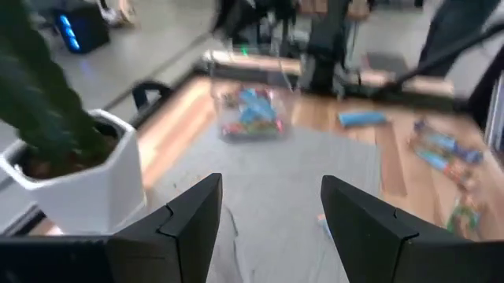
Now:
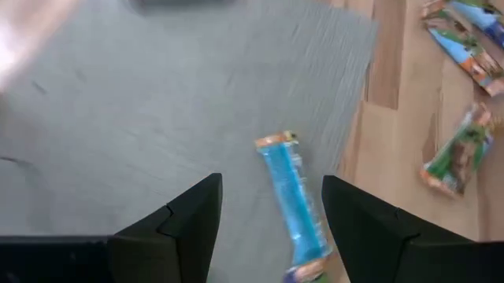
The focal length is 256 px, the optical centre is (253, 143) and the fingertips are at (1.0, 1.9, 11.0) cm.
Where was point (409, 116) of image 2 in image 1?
[416, 201]
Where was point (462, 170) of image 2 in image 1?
[464, 234]
